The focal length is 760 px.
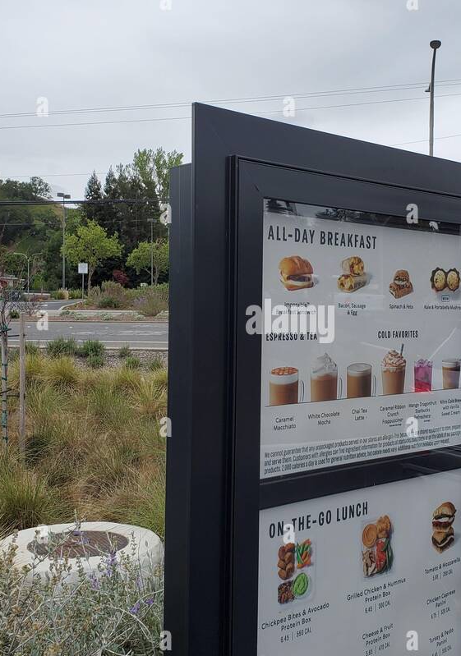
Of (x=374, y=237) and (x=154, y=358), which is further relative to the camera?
(x=154, y=358)

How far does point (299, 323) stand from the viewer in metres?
1.85

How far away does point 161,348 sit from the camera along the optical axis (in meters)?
19.3

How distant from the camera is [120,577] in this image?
8.83 ft

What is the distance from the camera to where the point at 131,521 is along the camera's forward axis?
5308mm

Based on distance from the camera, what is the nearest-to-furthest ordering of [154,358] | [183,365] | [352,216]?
[183,365]
[352,216]
[154,358]

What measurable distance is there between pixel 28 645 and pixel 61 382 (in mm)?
9214

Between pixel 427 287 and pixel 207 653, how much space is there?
1228 mm

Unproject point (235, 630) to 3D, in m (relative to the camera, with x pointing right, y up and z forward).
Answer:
(0.01, -0.68, 1.67)

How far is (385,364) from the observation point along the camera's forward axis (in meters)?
2.11

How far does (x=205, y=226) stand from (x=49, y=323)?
30199mm

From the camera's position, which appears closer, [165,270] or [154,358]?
[154,358]

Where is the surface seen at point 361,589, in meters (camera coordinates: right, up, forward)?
(0.36, -0.72, 2.04)

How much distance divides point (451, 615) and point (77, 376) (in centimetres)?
935

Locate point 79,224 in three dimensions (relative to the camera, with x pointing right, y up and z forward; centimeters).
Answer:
(-1030, 707, 5339)

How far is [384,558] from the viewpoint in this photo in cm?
210

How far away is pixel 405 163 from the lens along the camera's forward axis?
212cm

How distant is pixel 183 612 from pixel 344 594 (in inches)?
21.7

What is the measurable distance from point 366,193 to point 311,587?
1037 millimetres

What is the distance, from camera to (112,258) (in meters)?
54.6

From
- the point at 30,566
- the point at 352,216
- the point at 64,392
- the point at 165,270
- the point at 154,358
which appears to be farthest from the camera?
the point at 165,270

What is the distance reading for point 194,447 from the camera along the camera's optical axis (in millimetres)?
1612

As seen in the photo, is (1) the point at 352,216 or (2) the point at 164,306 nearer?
(1) the point at 352,216
